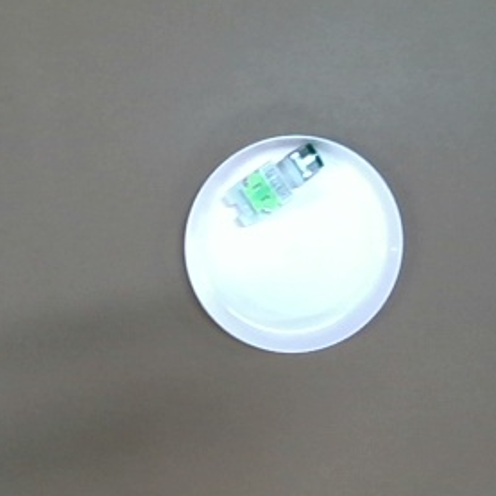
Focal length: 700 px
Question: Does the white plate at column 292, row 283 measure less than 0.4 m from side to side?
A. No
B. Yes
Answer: B.

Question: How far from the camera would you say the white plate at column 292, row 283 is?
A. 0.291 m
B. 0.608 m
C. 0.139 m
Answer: B.

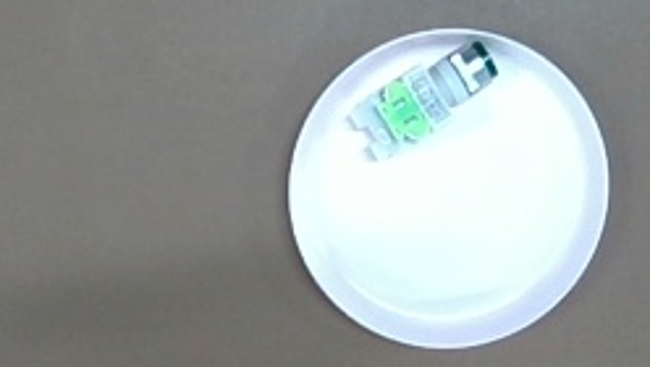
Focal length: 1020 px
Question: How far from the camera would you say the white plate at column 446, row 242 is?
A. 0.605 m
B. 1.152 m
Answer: A.

